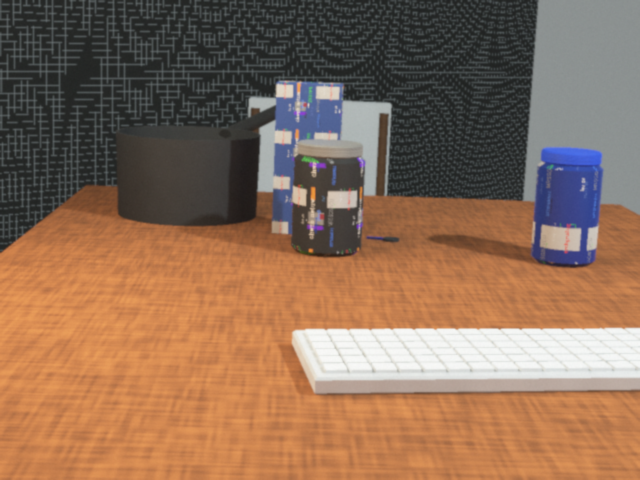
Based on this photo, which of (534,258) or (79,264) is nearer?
(79,264)

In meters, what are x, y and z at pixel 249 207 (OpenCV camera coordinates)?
(-0.097, -0.045, 1.528)

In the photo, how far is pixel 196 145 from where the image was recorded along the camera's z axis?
4.764 ft

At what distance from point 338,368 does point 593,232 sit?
0.58 m

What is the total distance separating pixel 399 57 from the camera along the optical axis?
5.65m

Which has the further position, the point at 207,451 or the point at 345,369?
the point at 345,369

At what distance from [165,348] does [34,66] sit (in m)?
3.54

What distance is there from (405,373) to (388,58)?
4.88 metres

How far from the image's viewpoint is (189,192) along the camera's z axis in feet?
4.80

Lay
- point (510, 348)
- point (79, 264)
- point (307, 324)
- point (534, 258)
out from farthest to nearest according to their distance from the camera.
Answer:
point (534, 258) > point (79, 264) > point (307, 324) > point (510, 348)

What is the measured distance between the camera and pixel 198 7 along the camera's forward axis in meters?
4.73

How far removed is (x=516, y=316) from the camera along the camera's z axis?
1.07 m

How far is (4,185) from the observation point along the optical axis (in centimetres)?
423.7

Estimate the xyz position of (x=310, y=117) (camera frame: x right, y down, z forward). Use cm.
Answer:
(-1.2, -15.6, 141.6)

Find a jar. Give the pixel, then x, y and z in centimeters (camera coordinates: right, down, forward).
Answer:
(567,207), at (28.8, -3.8, 129.1)

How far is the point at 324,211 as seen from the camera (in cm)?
129.6

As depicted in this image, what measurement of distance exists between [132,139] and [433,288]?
20.05 inches

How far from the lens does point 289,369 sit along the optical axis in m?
0.88
